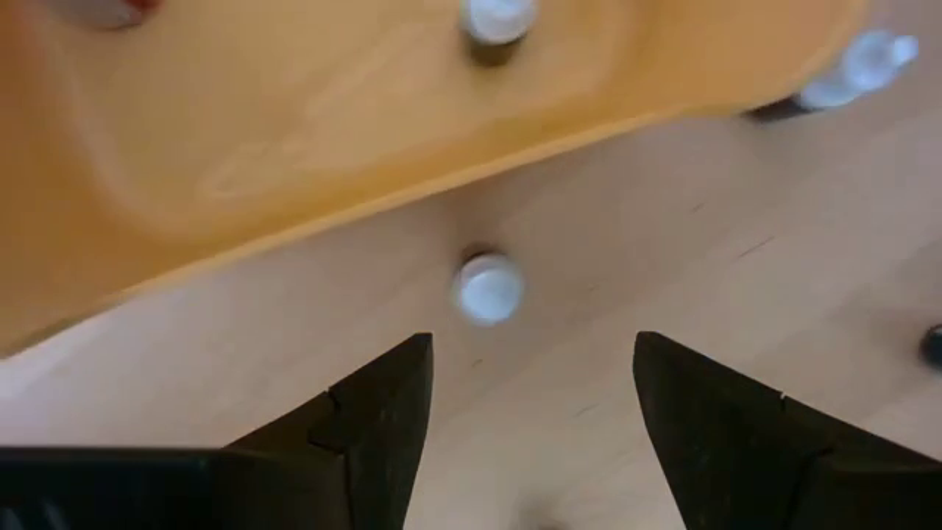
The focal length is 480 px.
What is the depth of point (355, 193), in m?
0.145
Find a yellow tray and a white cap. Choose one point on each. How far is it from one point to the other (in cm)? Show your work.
Yellow tray: at (217, 130), depth: about 14.3 cm
White cap: at (489, 281), depth: about 12.4 cm
Difference in the image plane: about 9.4 cm
Depth difference = 14.3 - 12.4 = 1.9 cm
Distance = sqrt(difference in the image plane^2 + depth difference^2) = sqrt(9.4^2 + 1.9^2) = 9.6 cm
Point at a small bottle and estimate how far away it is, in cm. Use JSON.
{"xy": [880, 52], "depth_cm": 12.0}
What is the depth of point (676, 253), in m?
0.169
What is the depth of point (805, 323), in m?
0.178
